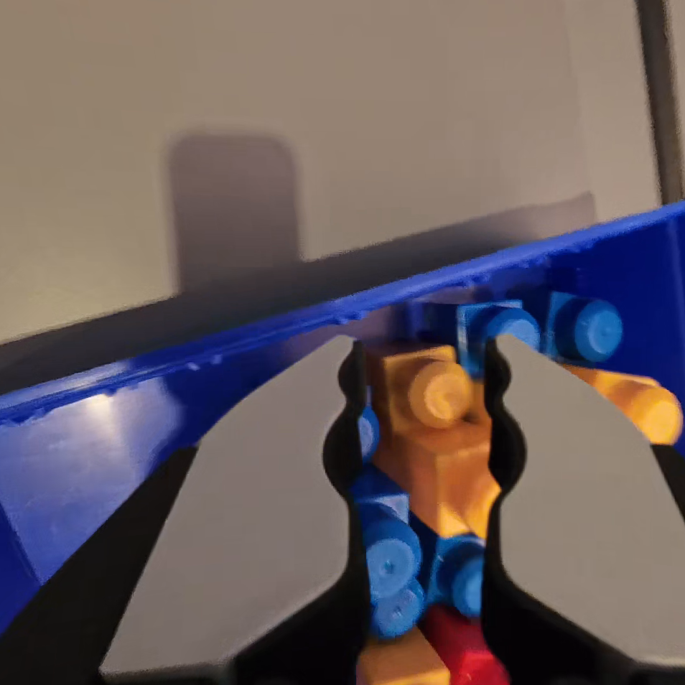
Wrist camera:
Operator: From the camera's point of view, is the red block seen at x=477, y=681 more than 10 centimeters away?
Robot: Yep
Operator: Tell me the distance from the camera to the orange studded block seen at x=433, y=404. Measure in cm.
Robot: Looks like 21.3 centimeters.
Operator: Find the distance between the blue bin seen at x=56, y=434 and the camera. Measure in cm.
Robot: Approximately 23.7 centimeters.
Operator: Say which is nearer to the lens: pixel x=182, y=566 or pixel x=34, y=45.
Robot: Pixel x=182, y=566 is nearer.
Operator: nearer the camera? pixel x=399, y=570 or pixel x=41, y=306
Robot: The nearer one is pixel x=399, y=570.
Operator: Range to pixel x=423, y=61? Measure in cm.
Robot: 26.7 centimeters, roughly.
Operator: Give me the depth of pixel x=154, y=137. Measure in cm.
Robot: The camera is 24.2 centimeters from pixel x=154, y=137.
